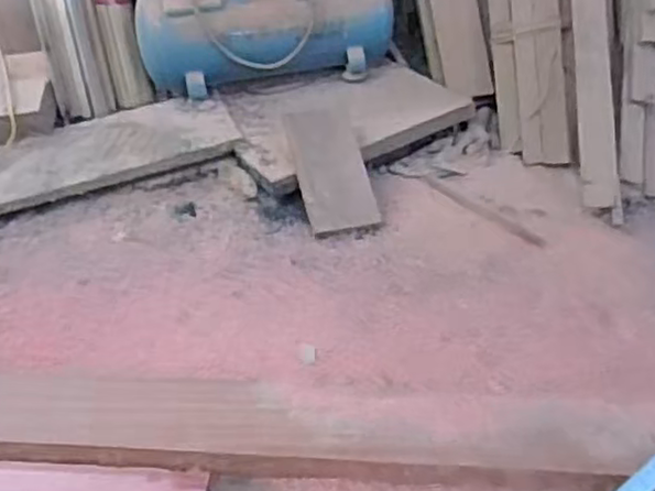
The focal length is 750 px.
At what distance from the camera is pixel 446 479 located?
78.6cm

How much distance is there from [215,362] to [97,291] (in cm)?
24.0

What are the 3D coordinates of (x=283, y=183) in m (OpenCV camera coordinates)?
(-0.069, -0.097, 1.176)

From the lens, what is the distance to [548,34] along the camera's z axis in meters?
1.22

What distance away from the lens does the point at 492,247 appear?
1104mm

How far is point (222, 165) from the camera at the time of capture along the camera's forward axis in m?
1.27

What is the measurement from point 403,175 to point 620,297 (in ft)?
1.29

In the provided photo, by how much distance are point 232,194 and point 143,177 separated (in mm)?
155

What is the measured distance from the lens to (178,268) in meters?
1.09

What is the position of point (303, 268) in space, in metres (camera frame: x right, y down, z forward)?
(-0.035, 0.032, 1.081)

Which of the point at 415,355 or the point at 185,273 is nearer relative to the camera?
the point at 415,355

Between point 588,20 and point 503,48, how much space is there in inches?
6.72

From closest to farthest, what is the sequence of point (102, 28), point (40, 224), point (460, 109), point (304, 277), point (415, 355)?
point (415, 355)
point (304, 277)
point (40, 224)
point (460, 109)
point (102, 28)

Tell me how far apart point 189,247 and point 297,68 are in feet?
1.41

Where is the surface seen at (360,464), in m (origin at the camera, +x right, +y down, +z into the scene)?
(0.035, 0.235, 0.808)

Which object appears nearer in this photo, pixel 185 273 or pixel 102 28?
pixel 185 273

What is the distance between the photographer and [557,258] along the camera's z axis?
108.3cm

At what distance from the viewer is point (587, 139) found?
1124 millimetres

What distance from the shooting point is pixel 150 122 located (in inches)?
52.06

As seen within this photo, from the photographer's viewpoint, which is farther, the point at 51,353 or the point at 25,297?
the point at 25,297

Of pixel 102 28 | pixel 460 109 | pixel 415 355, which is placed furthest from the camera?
pixel 102 28

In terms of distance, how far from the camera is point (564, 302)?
1012mm

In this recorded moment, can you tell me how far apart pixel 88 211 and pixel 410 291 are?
21.12 inches
